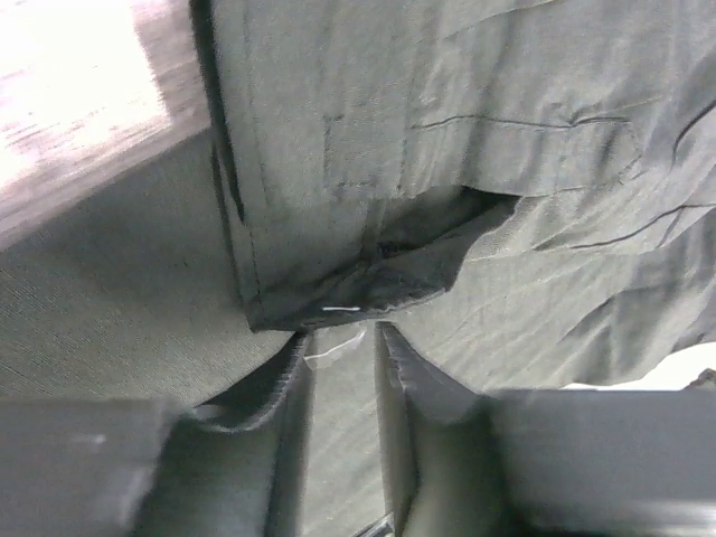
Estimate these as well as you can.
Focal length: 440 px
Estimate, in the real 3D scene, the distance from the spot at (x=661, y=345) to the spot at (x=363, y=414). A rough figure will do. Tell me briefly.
The spot at (x=363, y=414) lies at a distance from the spot at (x=661, y=345) of about 0.30 metres.

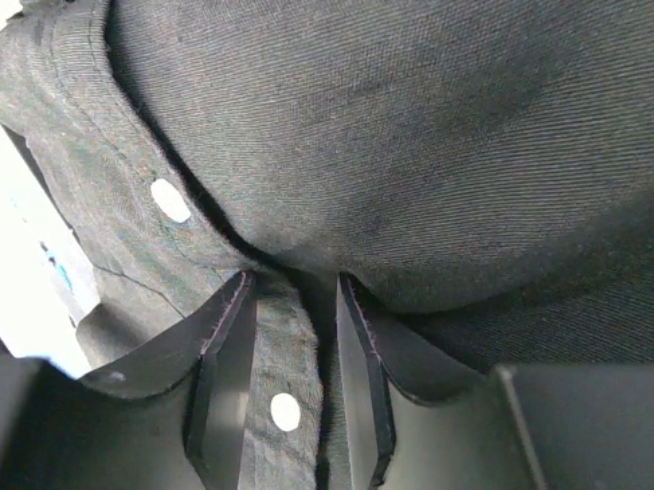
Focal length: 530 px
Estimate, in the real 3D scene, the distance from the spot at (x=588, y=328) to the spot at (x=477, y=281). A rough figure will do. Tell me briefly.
The spot at (x=477, y=281) lies at a distance from the spot at (x=588, y=328) of about 0.02 metres.

